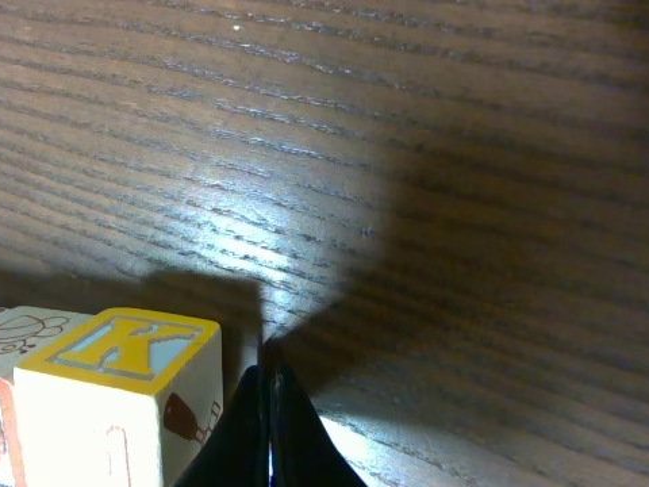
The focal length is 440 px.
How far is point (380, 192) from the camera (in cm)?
8.2
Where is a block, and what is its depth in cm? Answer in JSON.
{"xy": [118, 390], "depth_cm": 7.3}
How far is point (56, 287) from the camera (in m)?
0.112
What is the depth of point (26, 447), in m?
0.083
